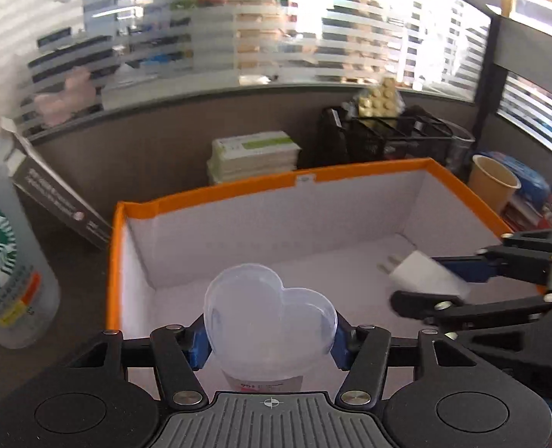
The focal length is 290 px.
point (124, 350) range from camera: 3.1 in.
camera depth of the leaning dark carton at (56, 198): 8.3 in.
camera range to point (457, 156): 16.5 in.
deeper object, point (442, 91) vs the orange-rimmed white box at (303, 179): Point (442, 91).
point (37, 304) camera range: 7.6 in.
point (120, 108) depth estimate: 10.6 in.
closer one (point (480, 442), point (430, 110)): Point (480, 442).
